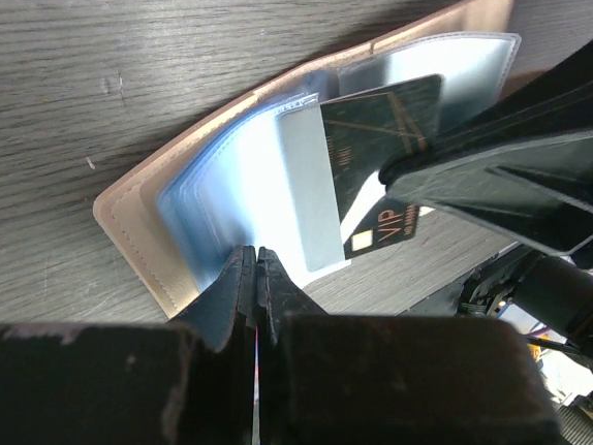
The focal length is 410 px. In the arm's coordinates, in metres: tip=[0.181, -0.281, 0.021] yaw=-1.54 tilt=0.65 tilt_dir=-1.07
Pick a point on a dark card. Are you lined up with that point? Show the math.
Dark card: at (375, 140)
Going straight down, the gripper lands at: (239, 239)
Gap right in the picture ≈ 0.044 m
Gap up in the picture ≈ 0.038 m
Picture right, in the arm's axes = (cos(yaw), sin(yaw)) = (cos(-1.54), sin(-1.54)) = (0.031, -1.000)
Picture up, in the arm's axes = (-sin(yaw), cos(yaw)) = (1.000, 0.031)
Move = gap right × picture right + gap up × picture up = 0.044 × (0.031, -1.000) + 0.038 × (1.000, 0.031) = (0.039, -0.043) m
New position = tip + move = (0.181, -0.281) + (0.039, -0.043) = (0.220, -0.324) m
Distance to move = √(0.039² + (-0.043)²) = 0.058 m
Lined up (within 0.02 m)? 0.058 ≥ 0.02, so no
